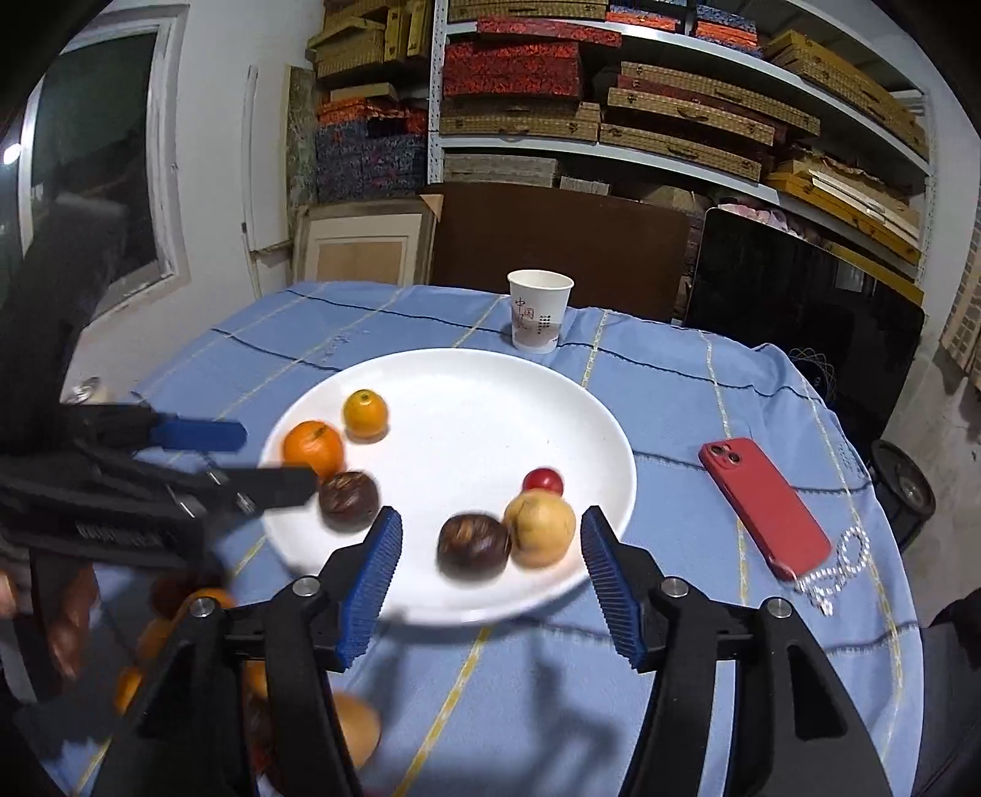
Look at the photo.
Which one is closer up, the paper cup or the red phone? the red phone
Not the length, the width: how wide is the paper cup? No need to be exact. around 58 millimeters
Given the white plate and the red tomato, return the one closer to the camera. the red tomato
